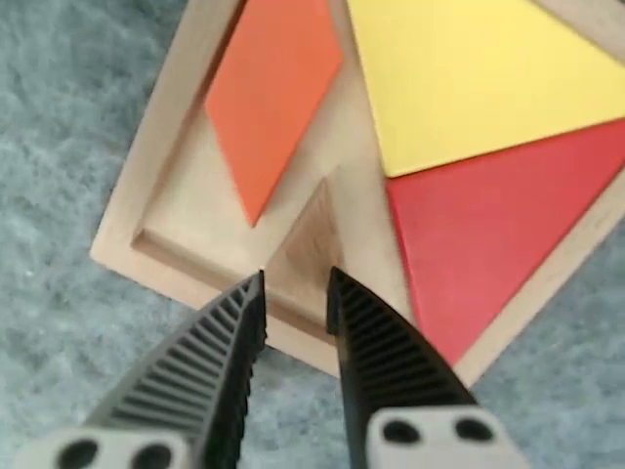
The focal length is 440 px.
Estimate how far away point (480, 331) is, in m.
0.129
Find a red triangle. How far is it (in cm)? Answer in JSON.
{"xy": [488, 234], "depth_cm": 11.6}
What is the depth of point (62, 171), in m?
0.119
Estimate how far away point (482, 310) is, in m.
0.126
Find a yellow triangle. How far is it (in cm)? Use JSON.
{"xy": [468, 78], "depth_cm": 10.3}
